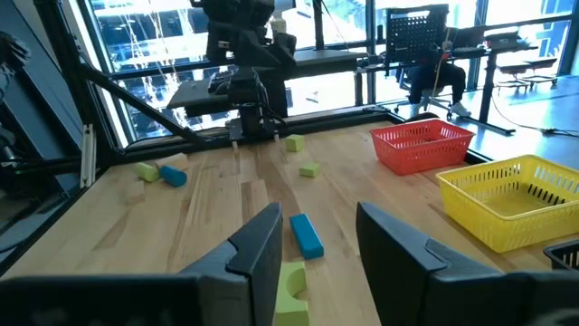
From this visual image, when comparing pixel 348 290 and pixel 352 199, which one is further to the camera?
pixel 352 199

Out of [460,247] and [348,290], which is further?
[460,247]

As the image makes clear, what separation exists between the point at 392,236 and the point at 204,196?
1.559ft

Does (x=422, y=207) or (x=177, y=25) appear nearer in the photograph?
(x=422, y=207)

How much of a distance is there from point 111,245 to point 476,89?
4070 millimetres

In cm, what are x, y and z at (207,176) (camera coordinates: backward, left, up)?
(-59.0, 17.3, -2.4)

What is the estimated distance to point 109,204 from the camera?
0.527 metres

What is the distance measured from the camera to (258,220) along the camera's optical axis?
87mm

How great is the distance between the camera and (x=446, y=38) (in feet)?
8.808

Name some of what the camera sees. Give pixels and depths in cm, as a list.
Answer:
- blue bar (306, 236): 36.1 cm

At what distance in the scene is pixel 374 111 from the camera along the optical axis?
82.5 centimetres

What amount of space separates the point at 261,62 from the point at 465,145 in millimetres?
385

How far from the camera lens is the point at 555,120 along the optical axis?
2988 mm

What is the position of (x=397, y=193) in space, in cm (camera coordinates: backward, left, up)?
(-45.6, -16.3, -4.6)

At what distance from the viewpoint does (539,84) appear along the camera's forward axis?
3710mm

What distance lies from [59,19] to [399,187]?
0.717 meters

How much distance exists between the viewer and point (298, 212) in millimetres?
439

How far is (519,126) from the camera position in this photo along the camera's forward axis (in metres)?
2.979
